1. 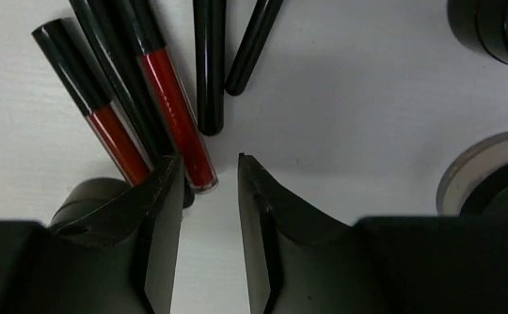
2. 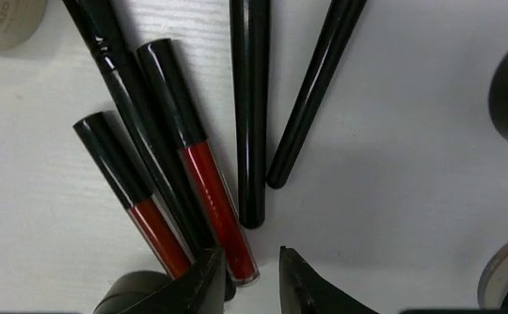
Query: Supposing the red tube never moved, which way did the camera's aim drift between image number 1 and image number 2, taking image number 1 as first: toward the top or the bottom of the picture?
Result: the top
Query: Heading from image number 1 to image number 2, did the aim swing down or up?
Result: up
